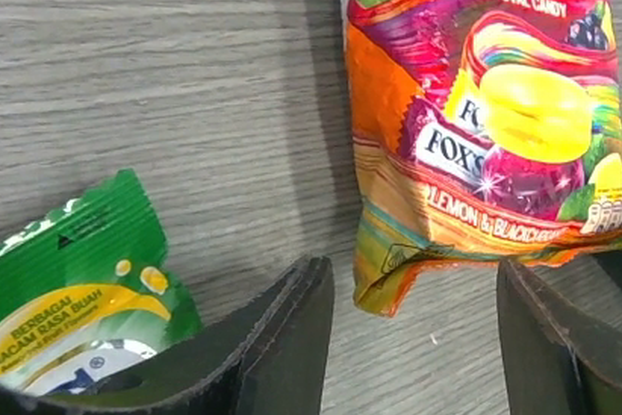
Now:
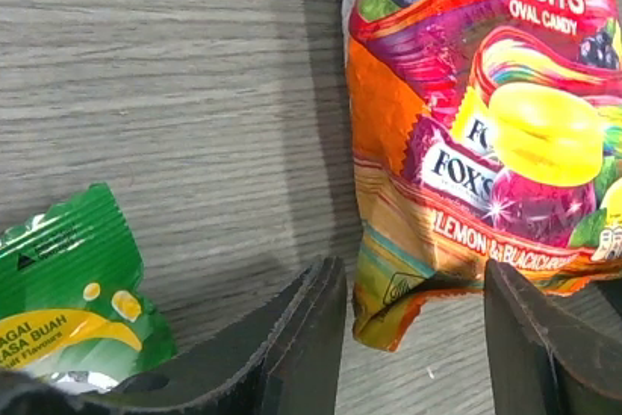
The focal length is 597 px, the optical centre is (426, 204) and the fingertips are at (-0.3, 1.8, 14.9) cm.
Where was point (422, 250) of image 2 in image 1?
[418, 223]
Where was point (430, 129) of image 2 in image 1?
[424, 109]
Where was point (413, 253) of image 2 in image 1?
[409, 226]
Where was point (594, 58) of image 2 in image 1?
[582, 39]
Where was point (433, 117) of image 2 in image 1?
[427, 98]
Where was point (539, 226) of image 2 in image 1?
[528, 200]
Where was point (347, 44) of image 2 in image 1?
[345, 30]
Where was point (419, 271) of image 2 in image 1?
[415, 243]
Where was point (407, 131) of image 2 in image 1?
[403, 111]
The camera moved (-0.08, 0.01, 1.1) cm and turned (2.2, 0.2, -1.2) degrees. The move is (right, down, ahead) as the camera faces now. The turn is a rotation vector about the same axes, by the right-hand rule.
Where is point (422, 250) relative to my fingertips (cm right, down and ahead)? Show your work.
Same point in image 1: (418, 223)
Lens distortion: small
Without the rotation = (418, 223) rotated by (-2.2, -0.2, 1.2) degrees = (415, 246)
Shift in x = 415 - 422 = -7 px, too small to triangulate
Estimated depth: about 14.2 cm
Right of the camera = (x - centre x) * depth / focal length = (422 - 426) * 14.2 / 597 = -0.1 cm
Down from the camera = (y - centre y) * depth / focal length = (250 - 204) * 14.2 / 597 = 1.1 cm
From the fingertips = (right, down, depth) - fingertips = (-0.1, 1.1, 14.2) - (-0.3, 1.8, 14.9) = (0.2, -0.7, -0.7) cm
Is that point where the fingertips would close? maybe
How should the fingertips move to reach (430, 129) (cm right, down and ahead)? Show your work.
Same point in image 1: (424, 109)
Lens distortion: small
Without the rotation = (424, 109) rotated by (-2.2, -0.2, 1.2) degrees = (424, 132)
Shift in x = 424 - 430 = -6 px, too small to triangulate
Estimated depth: about 14.4 cm
Right of the camera = (x - centre x) * depth / focal length = (430 - 426) * 14.4 / 597 = 0.1 cm
Down from the camera = (y - centre y) * depth / focal length = (129 - 204) * 14.4 / 597 = -1.8 cm
From the fingertips = (right, down, depth) - fingertips = (0.1, -1.8, 14.4) - (-0.3, 1.8, 14.9) = (0.4, -3.6, -0.5) cm
Is that point where the fingertips would close? no
